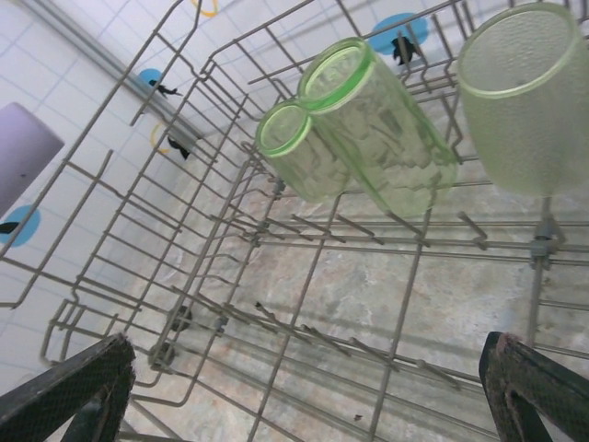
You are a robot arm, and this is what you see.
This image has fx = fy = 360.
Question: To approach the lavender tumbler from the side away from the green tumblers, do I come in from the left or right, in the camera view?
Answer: left

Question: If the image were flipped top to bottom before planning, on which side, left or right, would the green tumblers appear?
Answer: right

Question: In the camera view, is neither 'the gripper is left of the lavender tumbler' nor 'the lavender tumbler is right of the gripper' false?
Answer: no

